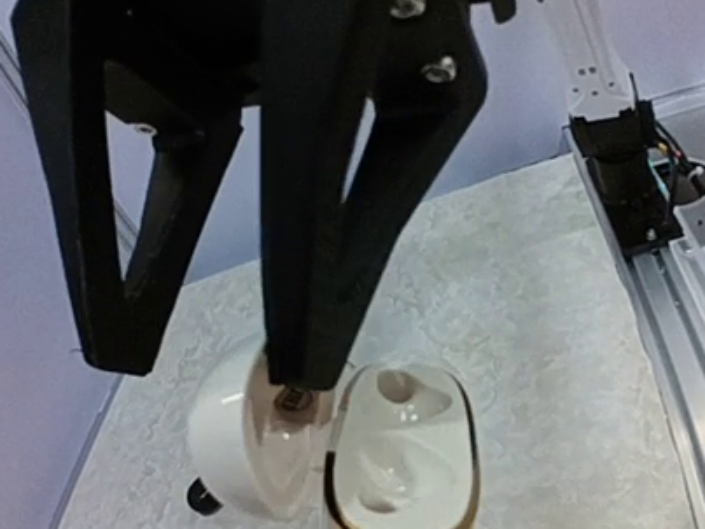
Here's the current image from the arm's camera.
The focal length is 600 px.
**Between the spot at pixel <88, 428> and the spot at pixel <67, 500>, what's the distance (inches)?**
About 5.1 in.

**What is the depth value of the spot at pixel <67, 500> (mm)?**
697 mm, roughly.

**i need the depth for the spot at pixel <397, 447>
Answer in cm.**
Depth: 8.4 cm.

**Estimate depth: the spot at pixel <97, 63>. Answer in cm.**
The camera is 10.3 cm from the spot at pixel <97, 63>.

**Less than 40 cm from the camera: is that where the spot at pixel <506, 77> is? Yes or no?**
No

